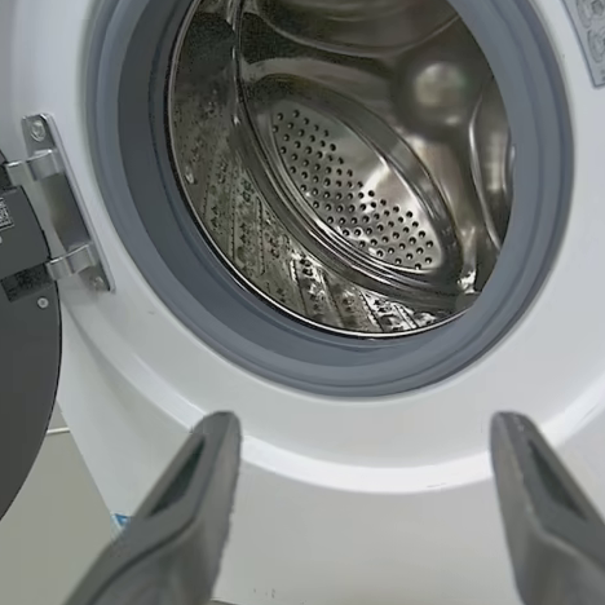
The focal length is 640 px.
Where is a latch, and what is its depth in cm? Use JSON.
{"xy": [39, 173], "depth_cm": 47.9}
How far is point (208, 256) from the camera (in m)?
0.565
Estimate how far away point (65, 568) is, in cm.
87.3
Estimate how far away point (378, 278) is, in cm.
84.5
